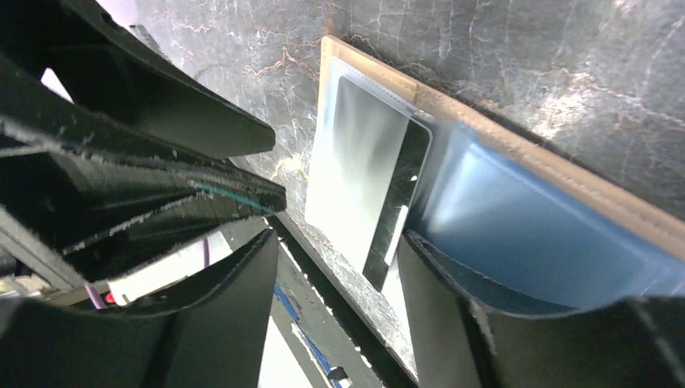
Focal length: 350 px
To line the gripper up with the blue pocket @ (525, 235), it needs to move 6 cm right.
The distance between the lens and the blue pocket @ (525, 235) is 10 cm.
